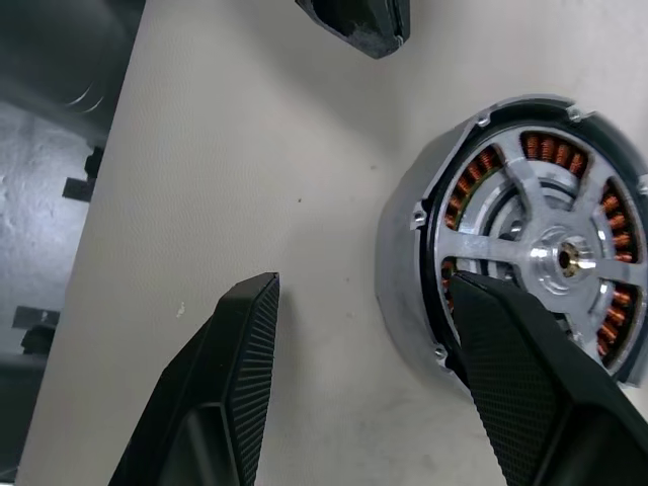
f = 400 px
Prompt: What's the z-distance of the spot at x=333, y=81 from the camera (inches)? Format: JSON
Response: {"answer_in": 4.9}

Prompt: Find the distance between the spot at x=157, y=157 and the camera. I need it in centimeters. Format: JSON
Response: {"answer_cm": 10.9}

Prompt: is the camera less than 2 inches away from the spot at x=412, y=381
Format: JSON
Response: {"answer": false}

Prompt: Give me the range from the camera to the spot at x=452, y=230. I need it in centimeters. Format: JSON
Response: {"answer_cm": 11.3}

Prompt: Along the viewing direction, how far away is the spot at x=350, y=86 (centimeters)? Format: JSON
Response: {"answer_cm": 12.6}

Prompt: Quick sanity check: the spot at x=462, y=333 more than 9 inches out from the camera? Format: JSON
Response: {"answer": false}

